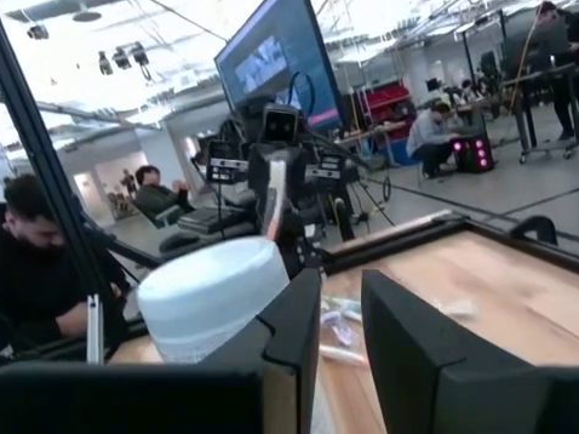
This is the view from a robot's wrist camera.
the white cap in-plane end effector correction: left: 7.2 centimetres, then down: 7.5 centimetres
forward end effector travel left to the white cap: 11.6 centimetres
